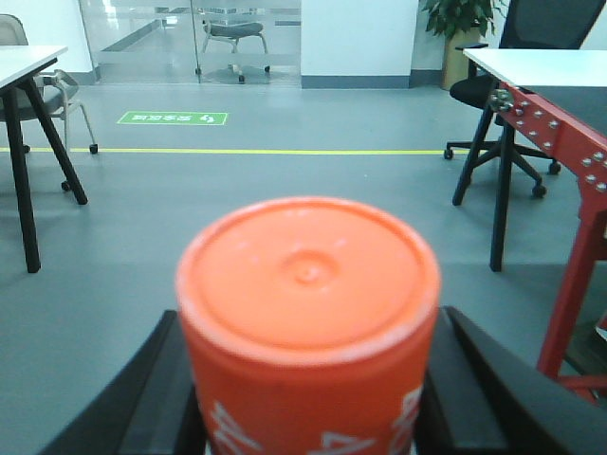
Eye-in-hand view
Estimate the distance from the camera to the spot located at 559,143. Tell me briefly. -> I'd estimate 1.00 m.
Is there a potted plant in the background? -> Yes, there is
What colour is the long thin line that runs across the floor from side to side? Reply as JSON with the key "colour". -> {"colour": "yellow"}
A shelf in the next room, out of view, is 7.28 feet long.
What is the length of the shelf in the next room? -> 7.28 feet
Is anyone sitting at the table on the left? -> No, nobody is
